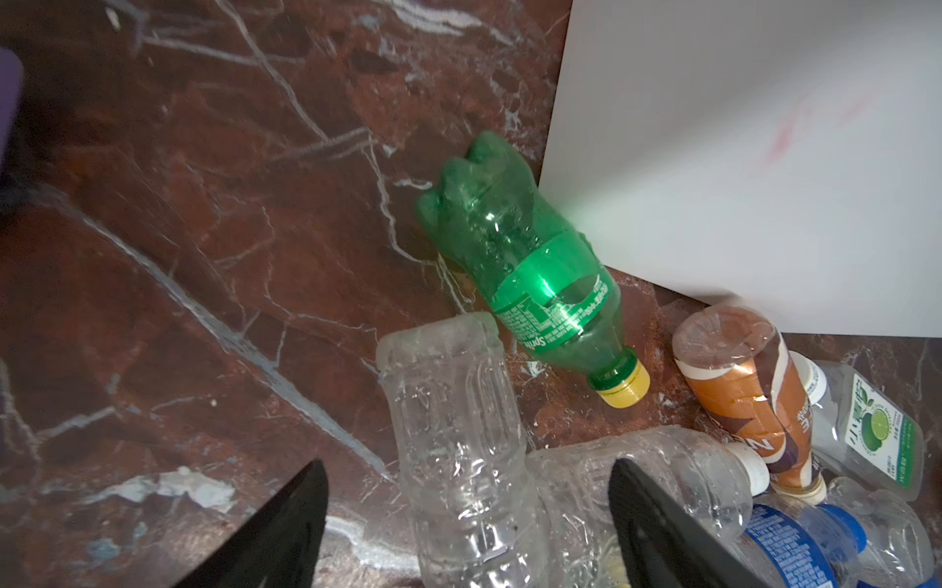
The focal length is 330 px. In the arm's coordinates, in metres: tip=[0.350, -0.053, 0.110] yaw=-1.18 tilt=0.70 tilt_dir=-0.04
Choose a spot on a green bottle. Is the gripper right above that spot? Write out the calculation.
Green bottle: at (530, 270)
Going straight down, the gripper lands at: (430, 442)
Offset right in the image ≈ 0.046 m
Offset up in the image ≈ 0.070 m
Image right, in the arm's axes = (cos(yaw), sin(yaw)) = (cos(-1.18), sin(-1.18)) = (0.381, -0.925)
Image up, in the arm's axes = (-sin(yaw), cos(yaw)) = (0.925, 0.381)
Move = offset right × image right + offset up × image up = 0.046 × (0.381, -0.925) + 0.070 × (0.925, 0.381) = (0.082, -0.016) m
New position = tip + move = (0.350, -0.053) + (0.082, -0.016) = (0.432, -0.069) m
Length of the move = √(0.082² + (-0.016)²) = 0.084 m
Lined up (within 0.02 m)? 0.084 ≥ 0.02, so no
